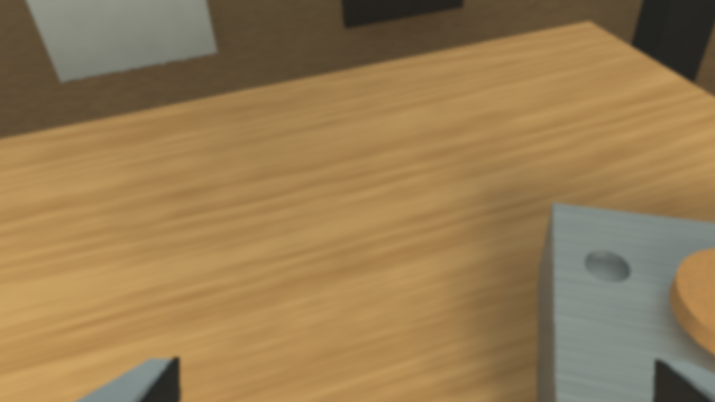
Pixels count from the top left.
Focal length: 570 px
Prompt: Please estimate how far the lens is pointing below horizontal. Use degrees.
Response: roughly 41°

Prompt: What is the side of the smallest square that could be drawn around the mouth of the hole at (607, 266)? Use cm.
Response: roughly 1.8cm

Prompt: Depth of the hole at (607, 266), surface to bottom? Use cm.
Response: roughly 0.5cm

